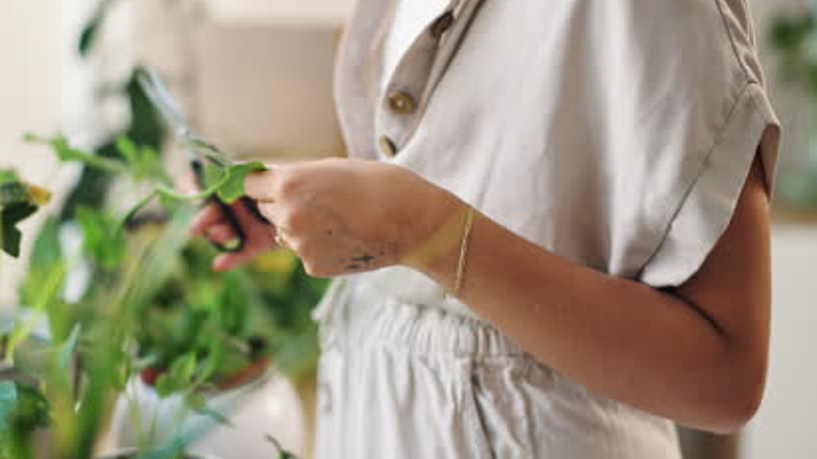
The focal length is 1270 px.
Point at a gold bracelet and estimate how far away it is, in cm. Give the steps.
Location: (464, 253)
Endpoints: (456, 297), (472, 207)
Apparent span = √((472 − 456)² + (297 − 207)²) = 91 px
Actual span ≈ 5.8 cm
Depth = focal length × actual span ÷ apparent span = 1270 × 5.8 ÷ 91 = 80.9 cm
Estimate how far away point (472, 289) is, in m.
0.817
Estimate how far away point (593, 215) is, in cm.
90.7
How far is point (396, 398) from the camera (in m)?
0.964
